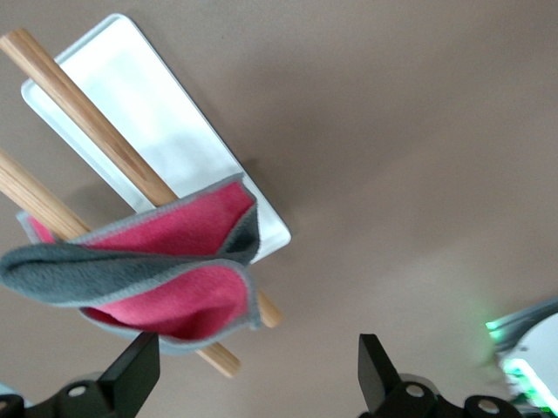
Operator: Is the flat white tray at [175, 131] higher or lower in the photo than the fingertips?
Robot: higher
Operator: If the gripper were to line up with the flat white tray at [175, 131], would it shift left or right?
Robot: left
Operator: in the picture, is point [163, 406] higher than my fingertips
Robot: no
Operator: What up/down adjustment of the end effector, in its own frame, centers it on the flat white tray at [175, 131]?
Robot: up: 12.1 centimetres
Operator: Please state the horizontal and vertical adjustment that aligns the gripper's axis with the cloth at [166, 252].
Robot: left: 6.0 centimetres and up: 3.5 centimetres
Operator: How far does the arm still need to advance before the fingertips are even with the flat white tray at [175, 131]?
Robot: 13.4 centimetres
